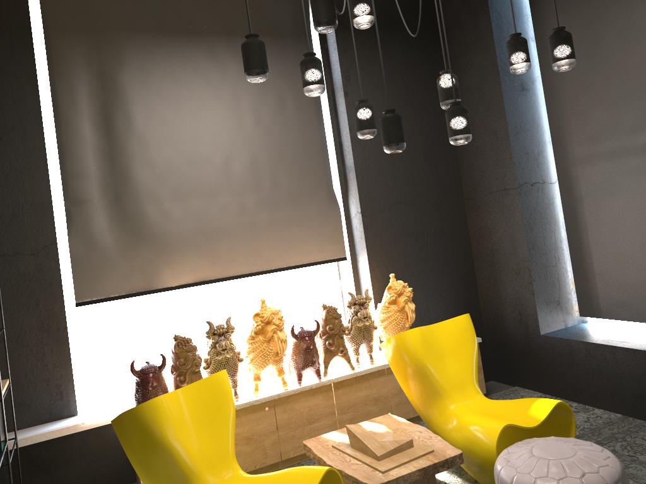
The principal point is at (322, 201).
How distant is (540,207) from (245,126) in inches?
100

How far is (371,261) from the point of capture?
4.72 m

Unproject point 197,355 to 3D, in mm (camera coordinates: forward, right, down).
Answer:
(3681, -826, 1014)

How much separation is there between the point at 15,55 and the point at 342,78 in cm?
248

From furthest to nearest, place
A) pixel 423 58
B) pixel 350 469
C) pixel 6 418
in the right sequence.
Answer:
pixel 423 58
pixel 6 418
pixel 350 469

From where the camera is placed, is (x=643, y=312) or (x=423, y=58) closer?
(x=643, y=312)

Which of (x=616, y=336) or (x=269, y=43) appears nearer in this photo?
(x=616, y=336)

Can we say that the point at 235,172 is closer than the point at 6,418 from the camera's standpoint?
No

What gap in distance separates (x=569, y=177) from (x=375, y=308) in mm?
1949

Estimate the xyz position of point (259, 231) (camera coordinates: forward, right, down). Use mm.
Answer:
(4550, -517, 245)

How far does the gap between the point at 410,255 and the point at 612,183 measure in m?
1.69

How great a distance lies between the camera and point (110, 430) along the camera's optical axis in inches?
155

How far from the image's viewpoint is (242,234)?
4.49 m

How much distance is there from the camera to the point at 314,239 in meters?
4.75

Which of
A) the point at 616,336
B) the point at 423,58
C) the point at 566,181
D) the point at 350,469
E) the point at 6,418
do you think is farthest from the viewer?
the point at 423,58

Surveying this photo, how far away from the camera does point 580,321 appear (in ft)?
15.5

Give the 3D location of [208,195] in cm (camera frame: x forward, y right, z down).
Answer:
(441, -91, -5)

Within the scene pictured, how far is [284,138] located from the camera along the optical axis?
187 inches

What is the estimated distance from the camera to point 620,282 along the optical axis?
431 cm

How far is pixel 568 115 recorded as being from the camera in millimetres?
4573

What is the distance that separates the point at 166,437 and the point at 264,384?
1.43m

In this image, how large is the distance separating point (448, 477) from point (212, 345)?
1.69 metres

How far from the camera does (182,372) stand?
11.7 ft
